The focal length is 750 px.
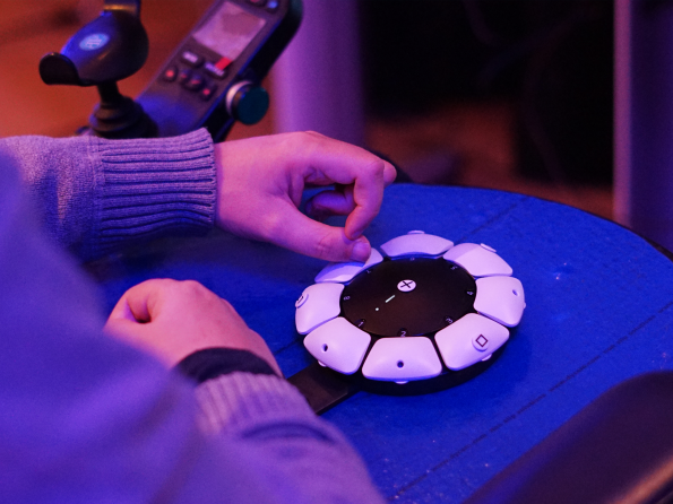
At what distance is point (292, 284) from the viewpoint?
665 millimetres

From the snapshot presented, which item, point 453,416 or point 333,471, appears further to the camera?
point 453,416

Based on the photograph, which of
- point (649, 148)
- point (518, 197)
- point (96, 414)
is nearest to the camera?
point (96, 414)

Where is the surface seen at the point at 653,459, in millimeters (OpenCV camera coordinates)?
(150, 98, 359)

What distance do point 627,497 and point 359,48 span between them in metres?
1.29

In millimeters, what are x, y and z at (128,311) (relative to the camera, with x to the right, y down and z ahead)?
(-150, 43, 533)

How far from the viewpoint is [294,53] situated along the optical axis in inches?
57.9

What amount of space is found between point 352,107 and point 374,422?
3.64 ft

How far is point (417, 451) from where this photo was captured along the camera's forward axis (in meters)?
0.49

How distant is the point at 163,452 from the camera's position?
10.1 inches

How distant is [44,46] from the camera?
277 cm

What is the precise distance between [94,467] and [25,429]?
0.09 feet

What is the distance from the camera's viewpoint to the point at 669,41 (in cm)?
122

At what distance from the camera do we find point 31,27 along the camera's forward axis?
2857 mm

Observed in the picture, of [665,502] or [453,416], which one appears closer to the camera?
[665,502]

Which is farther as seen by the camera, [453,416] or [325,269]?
[325,269]

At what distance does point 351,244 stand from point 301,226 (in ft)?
0.16

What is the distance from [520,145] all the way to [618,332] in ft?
4.77

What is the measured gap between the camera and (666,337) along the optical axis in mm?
548

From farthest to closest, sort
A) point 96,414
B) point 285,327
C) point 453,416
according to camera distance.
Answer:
point 285,327 > point 453,416 > point 96,414

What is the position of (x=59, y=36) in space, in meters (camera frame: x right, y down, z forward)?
(-1.06, -0.82, 2.81)

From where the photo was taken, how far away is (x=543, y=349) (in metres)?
0.55

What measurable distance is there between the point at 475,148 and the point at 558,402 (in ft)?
5.40
